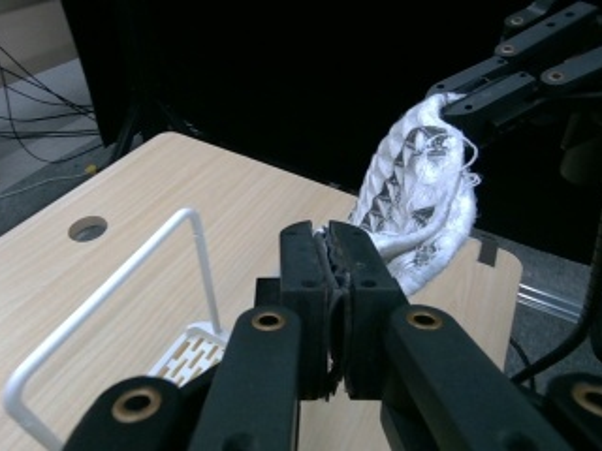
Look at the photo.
1. What distance is the surface at (89, 339) from the camera at?
Looks like 414 mm.
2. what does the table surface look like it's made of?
light wood or wood laminate
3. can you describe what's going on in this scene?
a dark robot gripper is over a light wood-look table, with a white rack or holder on the left side. another black robot arm at the upper right is holding up a white and grey textured cloth. the background is mostly black, with some loose cables on the floor at the left.
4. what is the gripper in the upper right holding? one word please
cloth
5. please estimate depth for the surface at (414, 312)
73 mm from the camera.
6. Looking at this photo, what's the depth of the cloth at (422, 198)?
137 mm from the camera.
7. the depth at the surface at (79, 218)?
Approximately 541 mm.
